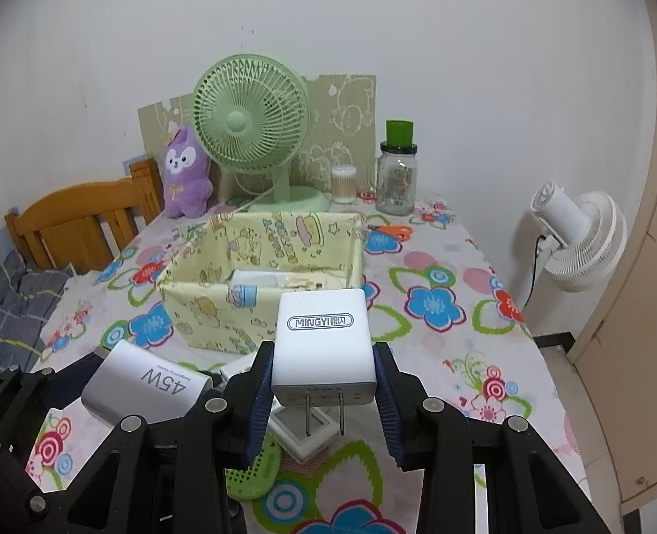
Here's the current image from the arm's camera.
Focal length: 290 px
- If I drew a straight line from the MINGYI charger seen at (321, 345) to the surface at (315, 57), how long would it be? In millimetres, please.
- Around 640 millimetres
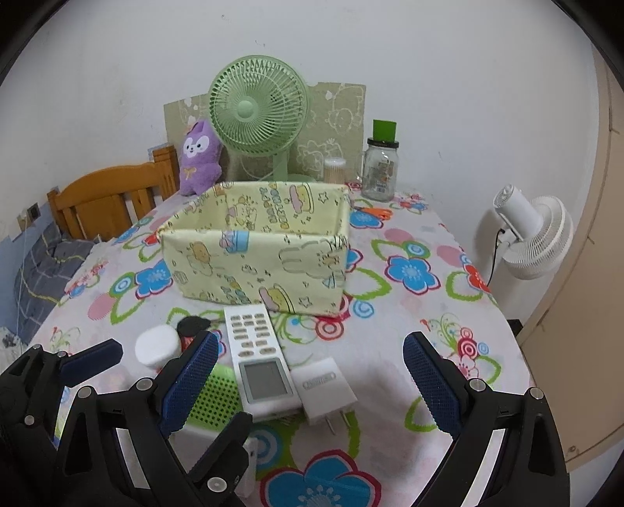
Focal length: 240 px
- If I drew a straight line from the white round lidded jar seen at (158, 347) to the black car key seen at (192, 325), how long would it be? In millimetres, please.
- Around 50 millimetres
